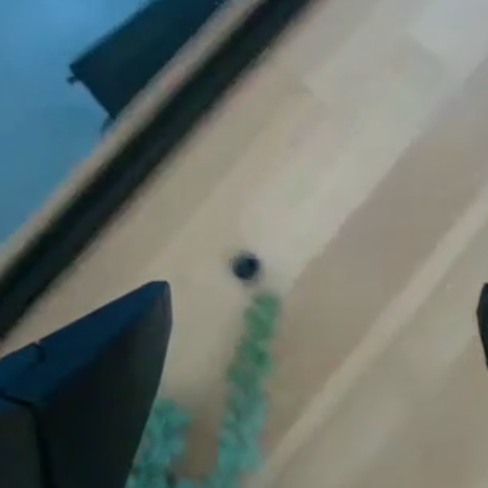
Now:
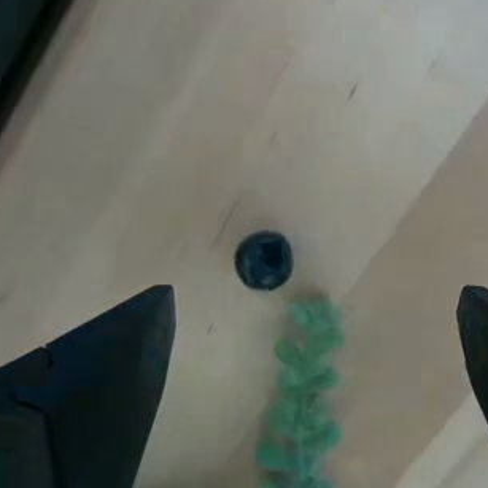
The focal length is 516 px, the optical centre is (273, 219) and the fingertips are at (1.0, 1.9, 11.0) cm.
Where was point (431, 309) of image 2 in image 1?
[346, 294]
